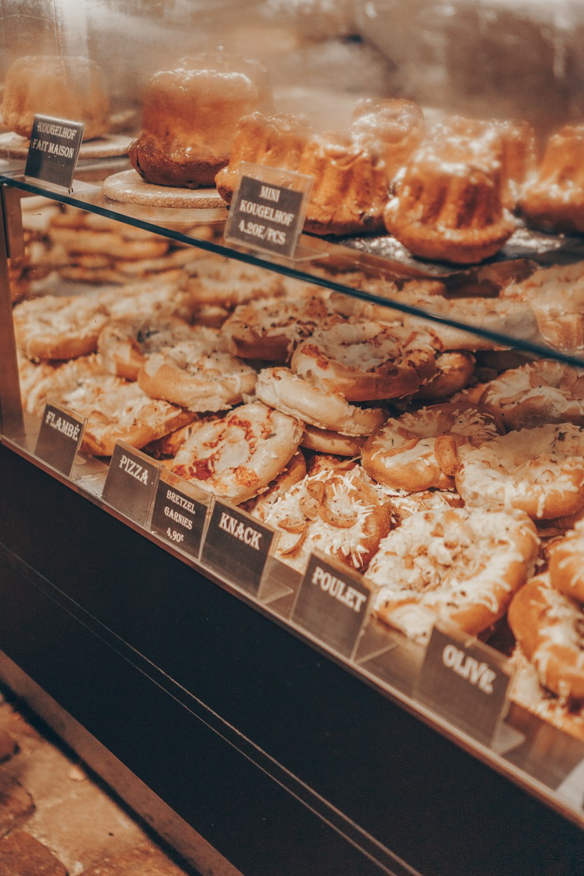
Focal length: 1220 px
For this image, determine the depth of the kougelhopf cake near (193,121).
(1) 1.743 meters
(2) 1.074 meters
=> (2) 1.074 meters
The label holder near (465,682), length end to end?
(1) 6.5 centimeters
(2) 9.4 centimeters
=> (2) 9.4 centimeters
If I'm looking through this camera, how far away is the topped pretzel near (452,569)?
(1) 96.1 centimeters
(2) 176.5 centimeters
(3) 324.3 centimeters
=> (1) 96.1 centimeters
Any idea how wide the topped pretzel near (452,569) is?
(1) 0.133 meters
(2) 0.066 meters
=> (1) 0.133 meters
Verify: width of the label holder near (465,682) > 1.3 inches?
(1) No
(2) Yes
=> (2) Yes
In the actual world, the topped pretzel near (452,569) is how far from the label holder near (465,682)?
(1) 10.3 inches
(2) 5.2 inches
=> (2) 5.2 inches
